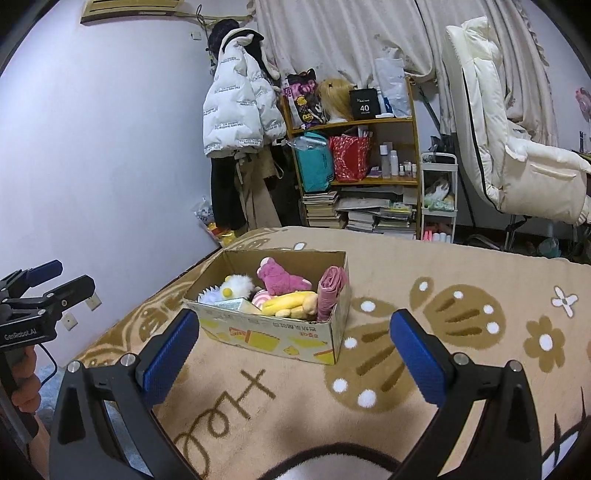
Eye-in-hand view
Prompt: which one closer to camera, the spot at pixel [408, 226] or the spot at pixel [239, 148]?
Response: The spot at pixel [239, 148].

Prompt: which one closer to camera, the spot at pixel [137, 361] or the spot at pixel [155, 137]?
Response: The spot at pixel [137, 361].

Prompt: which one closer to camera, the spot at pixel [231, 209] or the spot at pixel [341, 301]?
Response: The spot at pixel [341, 301].

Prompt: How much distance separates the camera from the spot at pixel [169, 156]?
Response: 115.0 centimeters.

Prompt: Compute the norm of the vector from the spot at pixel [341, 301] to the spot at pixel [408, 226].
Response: 104.6 centimeters.

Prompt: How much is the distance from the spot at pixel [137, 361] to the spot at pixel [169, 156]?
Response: 141.7 centimeters.

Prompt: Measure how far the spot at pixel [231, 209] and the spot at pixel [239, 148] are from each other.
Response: 40.0 centimeters.

